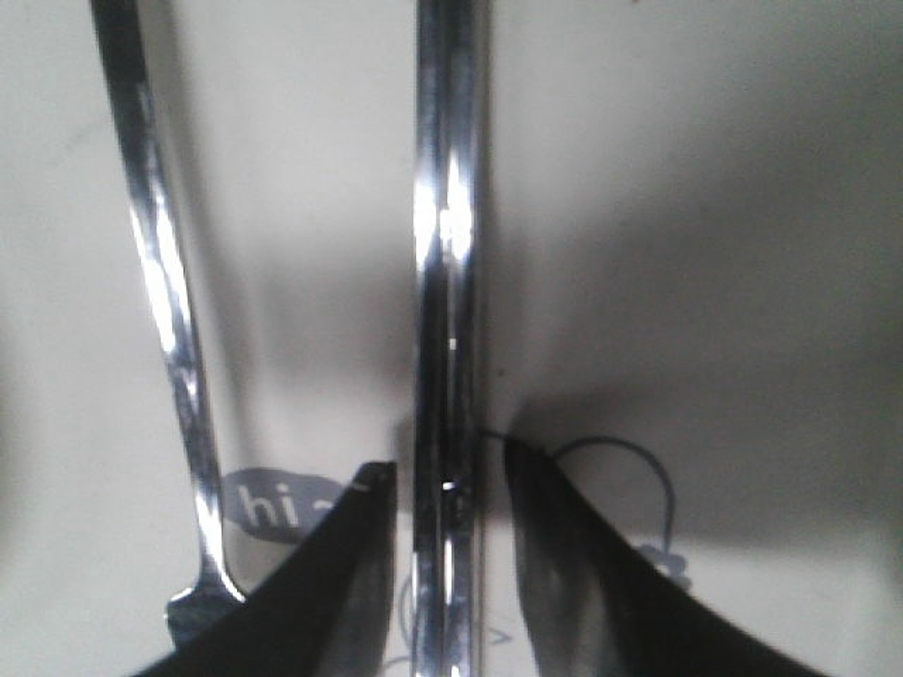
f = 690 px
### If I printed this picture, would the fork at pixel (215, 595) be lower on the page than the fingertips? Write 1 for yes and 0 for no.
1

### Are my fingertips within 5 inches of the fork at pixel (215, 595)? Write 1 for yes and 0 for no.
1

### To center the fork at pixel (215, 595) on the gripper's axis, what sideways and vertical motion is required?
left 2.0 inches; down 1.2 inches

